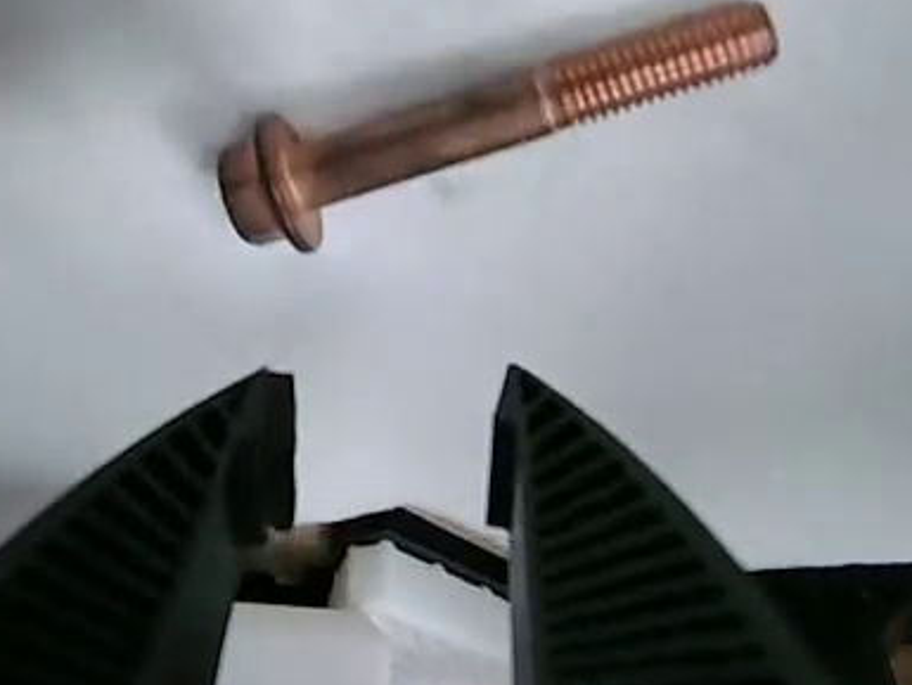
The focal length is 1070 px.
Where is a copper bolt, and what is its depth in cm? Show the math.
Pixel: (493, 119)
Opposite edges: (222, 200), (773, 61)
Apparent span = sqrt((773 - 222)**2 + (200 - 61)**2) = 568 px
Real span ~ 8.3 cm
Distance = focal length * real span / apparent span = 1070 * 8.3 / 568 = 15.6 cm
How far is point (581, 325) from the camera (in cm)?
19.5
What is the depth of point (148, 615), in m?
0.092
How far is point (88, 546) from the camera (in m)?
0.100
